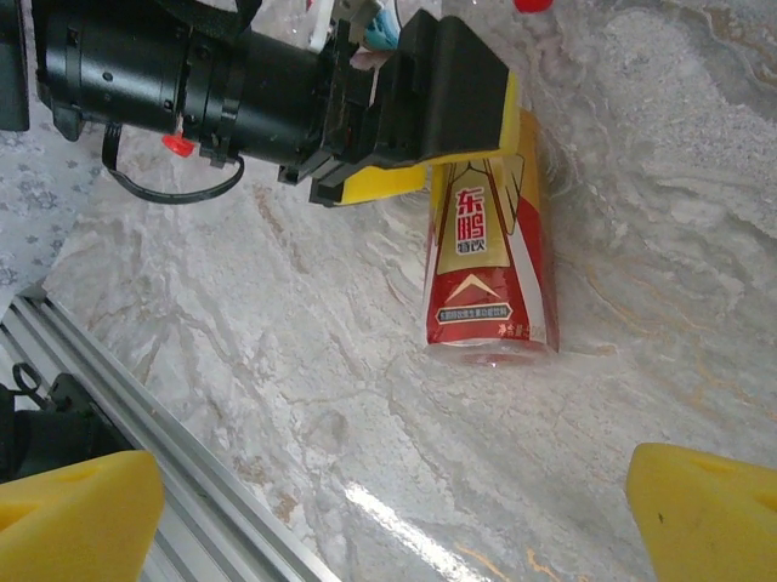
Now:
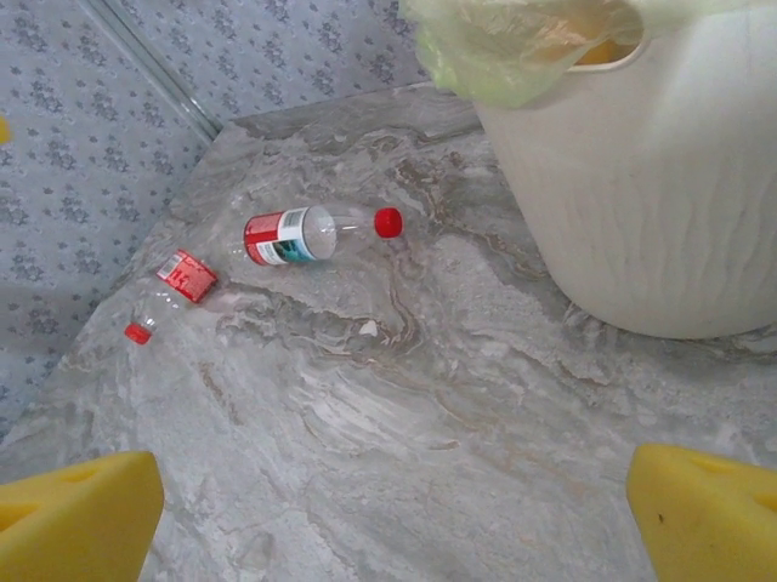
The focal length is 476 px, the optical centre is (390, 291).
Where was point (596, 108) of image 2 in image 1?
out of view
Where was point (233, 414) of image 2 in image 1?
[296, 258]
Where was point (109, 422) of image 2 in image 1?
[158, 248]
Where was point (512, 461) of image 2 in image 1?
[706, 392]
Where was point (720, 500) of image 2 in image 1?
on the gripper
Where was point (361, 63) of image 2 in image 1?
out of view
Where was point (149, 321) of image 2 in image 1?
hidden
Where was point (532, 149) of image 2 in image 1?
out of view
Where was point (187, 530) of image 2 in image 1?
[246, 389]
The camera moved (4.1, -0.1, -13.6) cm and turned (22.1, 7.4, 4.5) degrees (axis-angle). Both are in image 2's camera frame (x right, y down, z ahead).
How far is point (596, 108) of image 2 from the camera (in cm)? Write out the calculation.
In image 1: out of view, so can't triangulate
Estimated depth ~ 19.5 cm
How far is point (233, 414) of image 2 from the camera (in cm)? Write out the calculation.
In image 1: (296, 258)
Lens distortion: small
Without the rotation = (296, 258) rotated by (-22.1, -7.4, -4.5) degrees = (228, 460)
Shift in y = 460 - 414 = 46 px
Pixels from centre = 460 - 291 = 169 px
Depth = (focal length * move down - pixels from centre * move ahead) / shift = (476 * (-0.1) - 169 * (-13.6)) / 46 = (-47.6 - (-2298.4)) / 46 = 2250.8 / 46 = 48.9 cm
